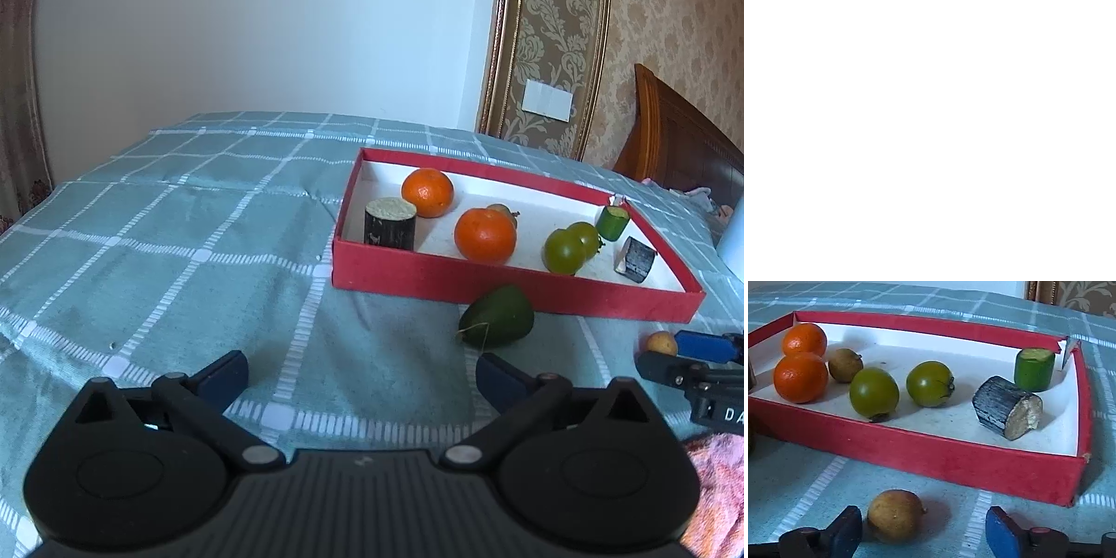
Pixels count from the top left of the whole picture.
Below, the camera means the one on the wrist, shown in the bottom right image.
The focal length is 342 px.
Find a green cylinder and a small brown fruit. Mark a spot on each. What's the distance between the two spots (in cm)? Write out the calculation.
Green cylinder: at (1035, 368), depth ≈ 26.4 cm
Small brown fruit: at (895, 515), depth ≈ 14.9 cm
Difference across the image ≈ 13.6 cm
Depth difference = 26.4 − 14.9 = 11.5 cm
Straight-line distance = √(difference across the image² + depth difference²) = √(13.6² + 11.5²) = 17.8 cm
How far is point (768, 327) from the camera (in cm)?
34.0
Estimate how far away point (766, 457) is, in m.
0.21
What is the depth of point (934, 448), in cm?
17.7
